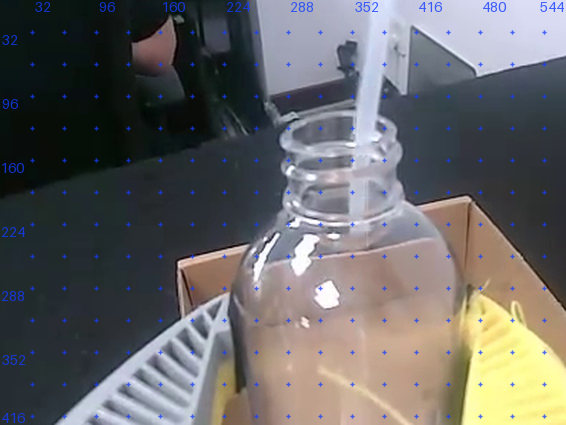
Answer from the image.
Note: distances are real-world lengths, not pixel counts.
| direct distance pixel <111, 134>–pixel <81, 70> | 0.077 metres. |
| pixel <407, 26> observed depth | 1.441 metres. |
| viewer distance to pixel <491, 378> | 0.100 metres. |
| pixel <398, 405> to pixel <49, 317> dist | 0.313 metres. |
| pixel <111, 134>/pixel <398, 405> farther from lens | Pixel <111, 134>. |
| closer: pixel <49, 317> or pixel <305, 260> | Pixel <305, 260>. |
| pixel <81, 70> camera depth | 0.641 metres. |
